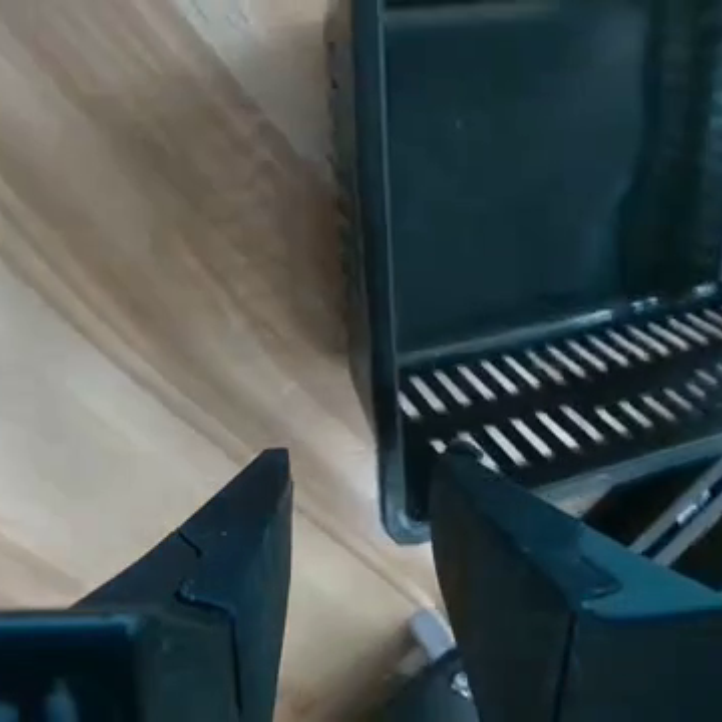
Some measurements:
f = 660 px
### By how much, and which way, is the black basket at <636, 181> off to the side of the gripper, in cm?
8.3 cm right

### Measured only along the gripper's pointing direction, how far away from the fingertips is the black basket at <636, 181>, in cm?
9.4 cm

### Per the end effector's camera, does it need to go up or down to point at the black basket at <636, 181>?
up

